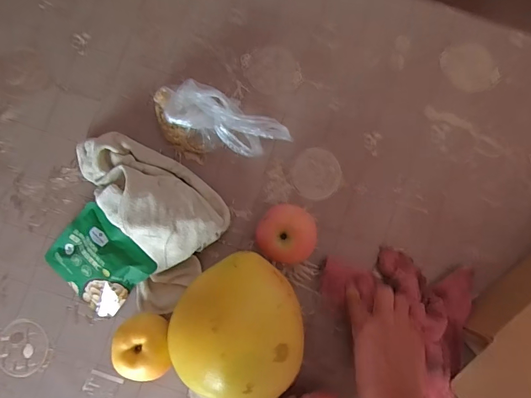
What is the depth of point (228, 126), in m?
0.456
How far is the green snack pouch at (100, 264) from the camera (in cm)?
47.5
